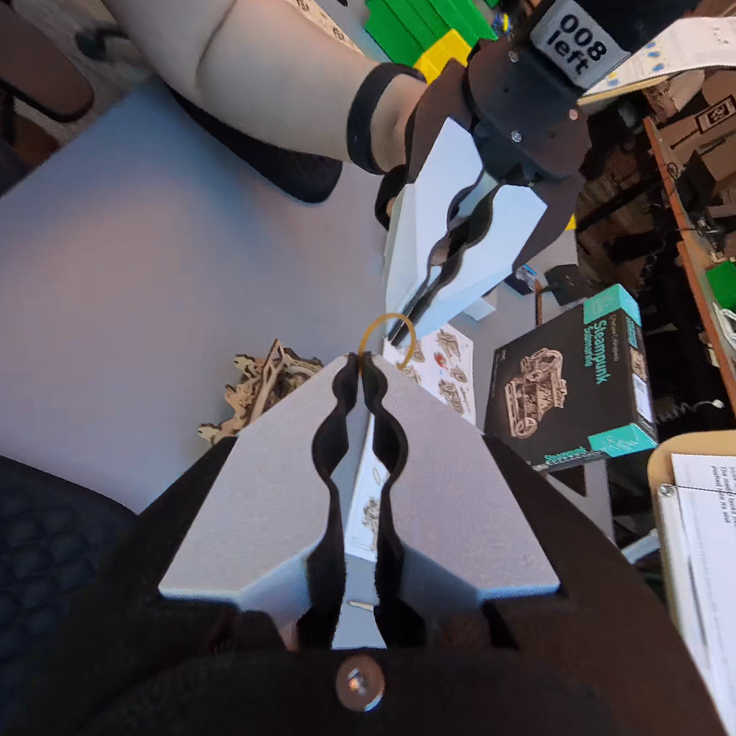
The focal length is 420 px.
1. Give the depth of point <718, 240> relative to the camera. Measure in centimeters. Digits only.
238.2
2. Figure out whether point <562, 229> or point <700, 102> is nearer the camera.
point <562, 229>
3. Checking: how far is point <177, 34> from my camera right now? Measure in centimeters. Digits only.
33.8
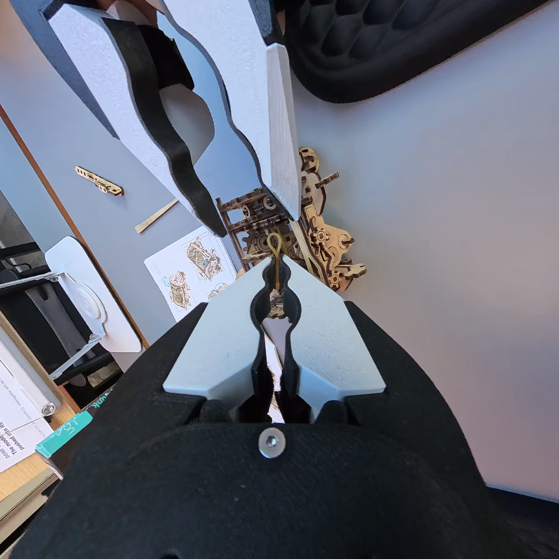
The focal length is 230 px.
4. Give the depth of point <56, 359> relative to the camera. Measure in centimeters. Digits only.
105.2
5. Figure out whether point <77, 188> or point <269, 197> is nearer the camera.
point <269, 197>
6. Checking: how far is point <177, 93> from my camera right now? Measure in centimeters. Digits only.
11.9
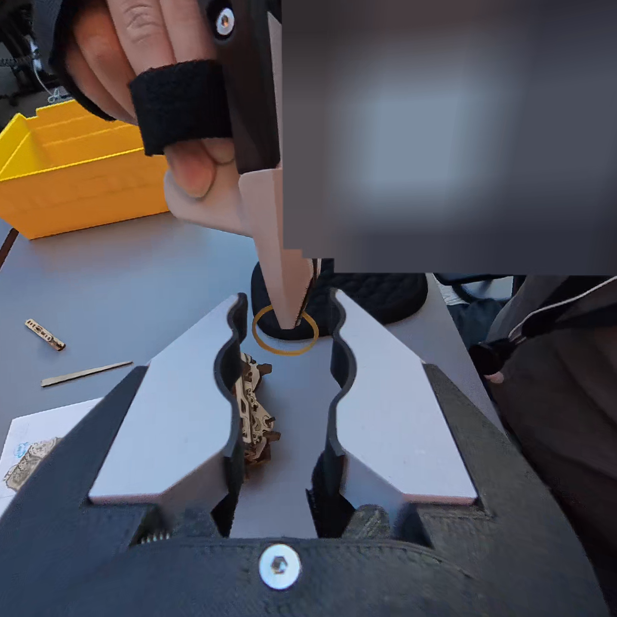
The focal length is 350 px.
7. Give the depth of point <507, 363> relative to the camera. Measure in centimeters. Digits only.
35.7
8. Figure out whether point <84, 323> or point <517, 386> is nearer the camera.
point <517, 386>
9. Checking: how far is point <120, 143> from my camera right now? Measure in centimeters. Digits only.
61.3
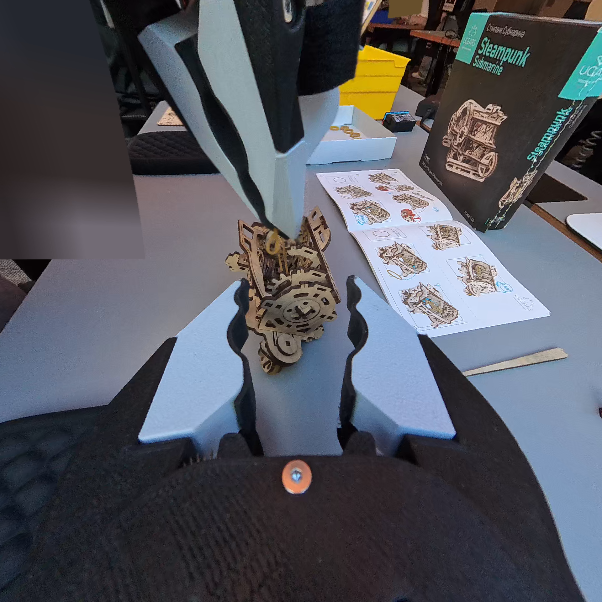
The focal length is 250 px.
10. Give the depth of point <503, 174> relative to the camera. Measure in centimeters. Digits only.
26.6
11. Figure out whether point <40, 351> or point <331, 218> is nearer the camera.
point <40, 351>
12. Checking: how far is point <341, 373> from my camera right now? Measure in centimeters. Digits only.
18.7
